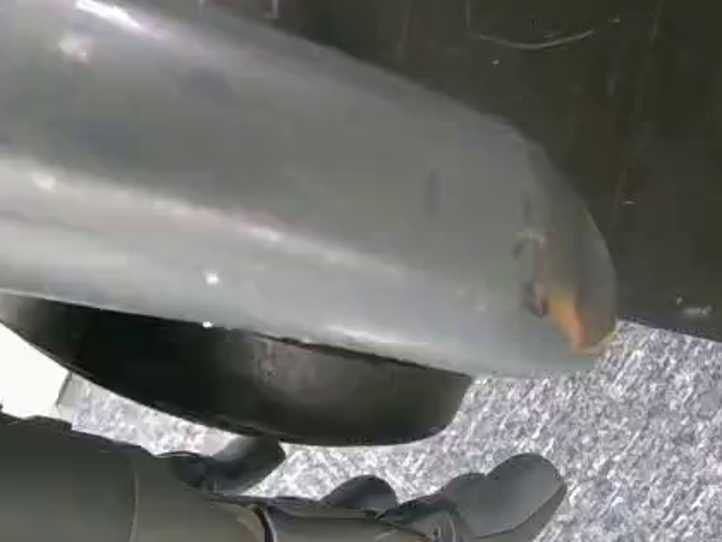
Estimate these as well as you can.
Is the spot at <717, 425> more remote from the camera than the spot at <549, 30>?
yes
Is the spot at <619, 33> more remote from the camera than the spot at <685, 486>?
no
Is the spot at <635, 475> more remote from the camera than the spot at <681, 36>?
yes
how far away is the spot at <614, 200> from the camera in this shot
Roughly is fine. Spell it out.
one hundred thirty millimetres
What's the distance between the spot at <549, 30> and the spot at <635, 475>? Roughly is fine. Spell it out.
six hundred thirty millimetres
